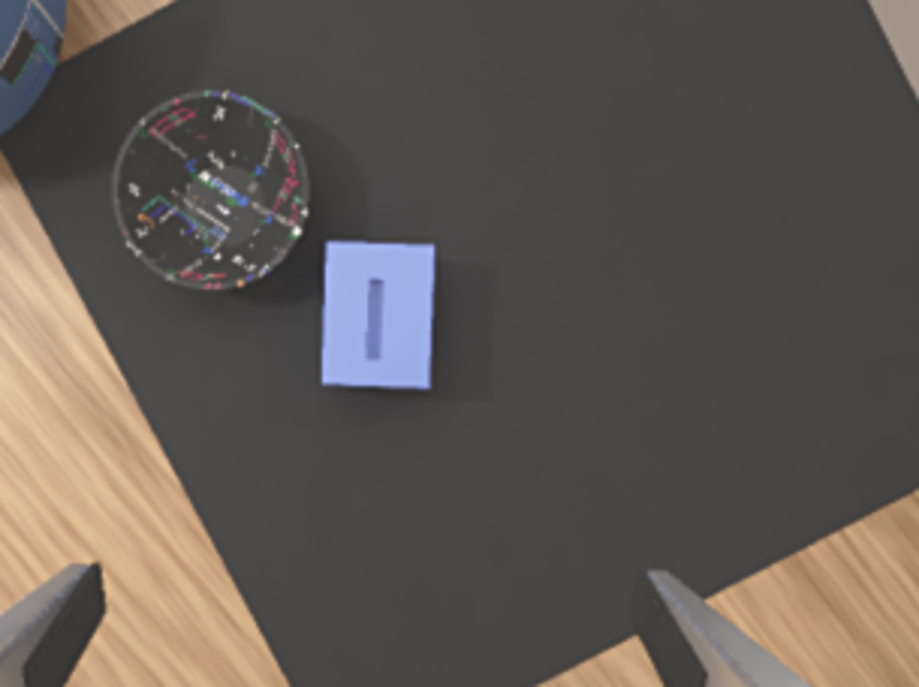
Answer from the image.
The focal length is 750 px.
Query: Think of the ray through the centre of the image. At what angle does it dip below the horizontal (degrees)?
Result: Approximately 84 degrees
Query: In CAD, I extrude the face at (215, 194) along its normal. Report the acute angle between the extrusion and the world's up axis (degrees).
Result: Approximately 0 degrees
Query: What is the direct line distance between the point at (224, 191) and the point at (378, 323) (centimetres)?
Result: Approximately 10.6 centimeters
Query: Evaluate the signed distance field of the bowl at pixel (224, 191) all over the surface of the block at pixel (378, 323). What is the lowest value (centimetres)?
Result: Approximately 1.4 centimeters
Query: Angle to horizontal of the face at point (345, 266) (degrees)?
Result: Approximately 0 degrees
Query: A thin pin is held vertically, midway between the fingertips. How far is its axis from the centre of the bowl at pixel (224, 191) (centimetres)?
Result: Approximately 15.3 centimeters
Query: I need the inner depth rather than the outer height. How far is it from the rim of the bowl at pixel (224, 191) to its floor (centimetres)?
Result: Approximately 2.8 centimeters
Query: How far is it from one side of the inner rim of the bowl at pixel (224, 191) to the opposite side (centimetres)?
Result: Approximately 8.5 centimeters
